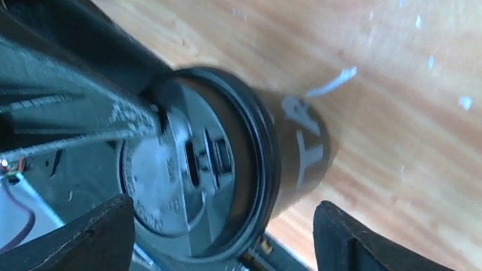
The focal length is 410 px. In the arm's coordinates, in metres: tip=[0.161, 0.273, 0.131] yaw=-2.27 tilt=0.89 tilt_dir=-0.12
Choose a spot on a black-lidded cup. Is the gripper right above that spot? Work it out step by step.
Black-lidded cup: at (214, 176)
Where the gripper would land: (248, 193)
Error right in the picture ≈ -0.013 m
Error up in the picture ≈ 0.006 m
Picture right, in the arm's axes = (cos(yaw), sin(yaw)) = (cos(-2.27), sin(-2.27)) = (-0.644, -0.765)
Picture up, in the arm's axes = (-sin(yaw), cos(yaw)) = (0.765, -0.644)
Move = error right × picture right + error up × picture up = -0.013 × (-0.644, -0.765) + 0.006 × (0.765, -0.644) = (0.013, 0.006) m
Target = tip + move = (0.161, 0.273) + (0.013, 0.006) = (0.174, 0.279) m
Distance to move = √(0.013² + 0.006²) = 0.014 m
Lined up (within 0.02 m)? 0.014 < 0.02, so yes
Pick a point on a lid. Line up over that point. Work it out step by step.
Lid: at (188, 168)
Where the gripper would land: (248, 193)
Error right in the picture ≈ -0.027 m
Error up in the picture ≈ 0.007 m
Picture right, in the arm's axes = (cos(yaw), sin(yaw)) = (cos(-2.27), sin(-2.27)) = (-0.644, -0.765)
Picture up, in the arm's axes = (-sin(yaw), cos(yaw)) = (0.765, -0.644)
Move = error right × picture right + error up × picture up = -0.027 × (-0.644, -0.765) + 0.007 × (0.765, -0.644) = (0.023, 0.016) m
Target = tip + move = (0.161, 0.273) + (0.023, 0.016) = (0.184, 0.289) m
Distance to move = √(0.023² + 0.016²) = 0.028 m
Lined up before moving (within 0.02 m)? 0.028 ≥ 0.02, so no
